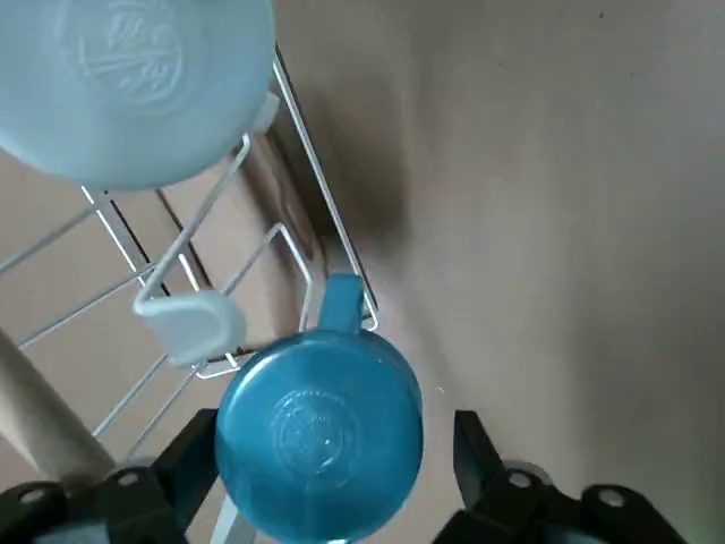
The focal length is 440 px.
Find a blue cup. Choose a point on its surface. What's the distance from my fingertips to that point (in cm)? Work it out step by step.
Where the fingertips would meet: pixel (341, 420), depth ≈ 15.6 cm
Blue cup: pixel (320, 441), depth ≈ 12.3 cm
Ahead = object depth - fingertip depth = 12.3 - 15.6 = -3.3 cm
Right of the fingertips ≈ -0.4 cm
Down from the fingertips ≈ -0.5 cm
Total distance = sqrt(ahead^2 + right^2 + down^2) = sqrt((-3.3)^2 + (-0.4)^2 + (-0.5)^2) = 3.4 cm
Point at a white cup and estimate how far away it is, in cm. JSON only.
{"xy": [135, 83], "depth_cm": 8.8}
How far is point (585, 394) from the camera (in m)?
0.321
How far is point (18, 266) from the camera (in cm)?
28.1
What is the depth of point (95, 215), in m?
0.264
